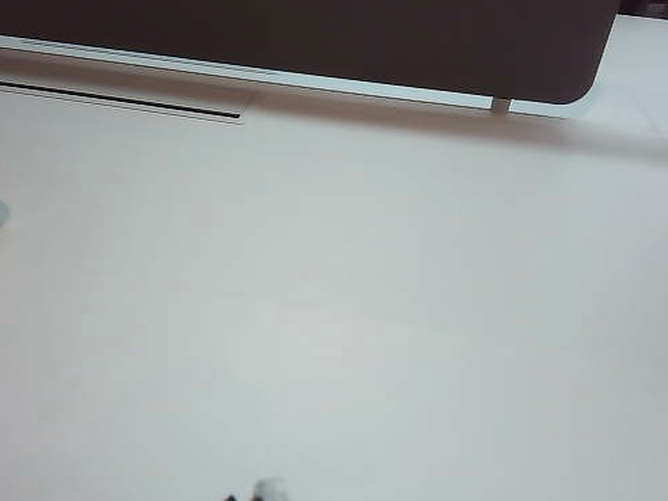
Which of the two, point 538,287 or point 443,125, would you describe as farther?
point 443,125

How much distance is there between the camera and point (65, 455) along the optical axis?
12.98 inches

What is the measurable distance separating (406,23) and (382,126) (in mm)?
141

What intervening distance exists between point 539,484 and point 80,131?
23.06 inches

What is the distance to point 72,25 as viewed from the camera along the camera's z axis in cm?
86.3

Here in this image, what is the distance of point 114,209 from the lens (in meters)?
0.55

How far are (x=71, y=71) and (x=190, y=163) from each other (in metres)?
0.33

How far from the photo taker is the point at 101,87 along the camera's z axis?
80.8 centimetres

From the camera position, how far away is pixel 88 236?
51.0 cm

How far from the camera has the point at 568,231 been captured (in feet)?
1.96

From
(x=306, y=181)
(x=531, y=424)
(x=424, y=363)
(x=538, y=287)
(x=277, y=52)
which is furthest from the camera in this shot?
(x=277, y=52)

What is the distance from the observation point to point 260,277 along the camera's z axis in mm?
485

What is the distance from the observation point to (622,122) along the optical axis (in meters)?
0.86

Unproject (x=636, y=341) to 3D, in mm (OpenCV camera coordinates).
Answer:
(221, 67, 464)

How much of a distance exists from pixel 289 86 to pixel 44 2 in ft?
1.17

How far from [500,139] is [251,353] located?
19.42 inches

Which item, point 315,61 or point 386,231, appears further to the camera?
point 315,61

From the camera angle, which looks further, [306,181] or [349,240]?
[306,181]

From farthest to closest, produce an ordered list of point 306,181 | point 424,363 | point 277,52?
1. point 277,52
2. point 306,181
3. point 424,363

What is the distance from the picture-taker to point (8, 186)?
569 millimetres

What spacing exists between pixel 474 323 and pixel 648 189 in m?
0.35

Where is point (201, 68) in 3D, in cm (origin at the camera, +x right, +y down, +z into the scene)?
(-19.3, -26.5, 90.2)

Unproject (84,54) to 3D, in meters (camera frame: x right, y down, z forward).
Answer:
(-0.367, -0.288, 0.907)
